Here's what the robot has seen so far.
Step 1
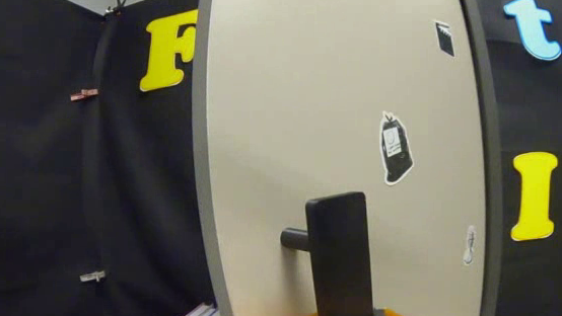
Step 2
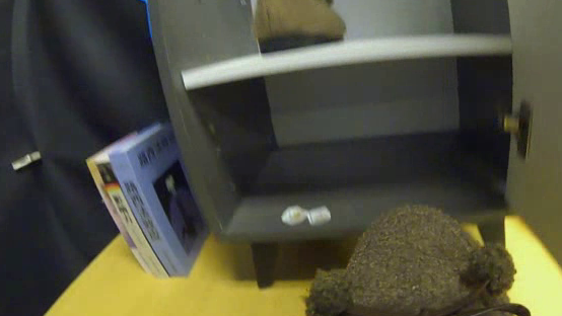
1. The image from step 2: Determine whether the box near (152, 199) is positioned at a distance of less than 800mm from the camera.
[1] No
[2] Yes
2
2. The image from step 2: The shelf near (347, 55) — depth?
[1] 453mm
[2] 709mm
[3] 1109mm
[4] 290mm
4
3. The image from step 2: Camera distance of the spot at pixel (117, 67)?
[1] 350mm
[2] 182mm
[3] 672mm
3
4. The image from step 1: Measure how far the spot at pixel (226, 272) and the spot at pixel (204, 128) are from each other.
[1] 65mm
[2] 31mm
1
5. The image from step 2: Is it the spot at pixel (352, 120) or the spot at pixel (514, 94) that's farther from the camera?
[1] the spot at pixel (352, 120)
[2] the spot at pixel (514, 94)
1
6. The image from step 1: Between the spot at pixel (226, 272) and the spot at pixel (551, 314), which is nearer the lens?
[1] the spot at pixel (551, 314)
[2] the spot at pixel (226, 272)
2
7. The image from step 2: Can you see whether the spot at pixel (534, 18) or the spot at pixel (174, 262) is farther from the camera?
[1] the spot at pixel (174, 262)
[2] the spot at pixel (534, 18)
1
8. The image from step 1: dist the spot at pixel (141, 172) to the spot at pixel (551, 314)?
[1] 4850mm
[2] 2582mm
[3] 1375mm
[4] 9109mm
3
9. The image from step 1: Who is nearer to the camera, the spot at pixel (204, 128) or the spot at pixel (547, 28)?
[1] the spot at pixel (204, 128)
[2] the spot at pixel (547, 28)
1
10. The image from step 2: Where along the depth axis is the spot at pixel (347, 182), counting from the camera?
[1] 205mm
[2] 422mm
2
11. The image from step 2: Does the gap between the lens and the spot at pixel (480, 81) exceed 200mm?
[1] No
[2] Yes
2
